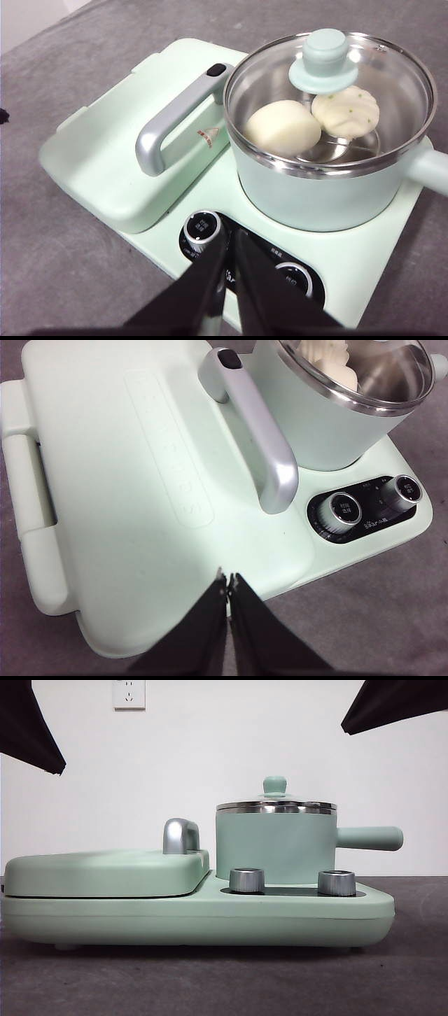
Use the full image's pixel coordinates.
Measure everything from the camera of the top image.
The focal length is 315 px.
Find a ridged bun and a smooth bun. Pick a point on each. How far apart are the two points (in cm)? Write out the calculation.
Ridged bun: at (346, 111), depth: about 26.5 cm
Smooth bun: at (283, 128), depth: about 25.8 cm
Gap across the image: about 5.6 cm
Depth gap = 26.5 - 25.8 = 0.7 cm
Distance = sqrt(gap across the image^2 + depth gap^2) = sqrt(5.6^2 + 0.7^2) = 5.6 cm
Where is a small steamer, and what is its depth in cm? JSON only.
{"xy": [329, 190], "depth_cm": 21.9}
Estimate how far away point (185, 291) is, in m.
0.080
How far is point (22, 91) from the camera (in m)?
0.583
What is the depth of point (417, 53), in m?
0.477
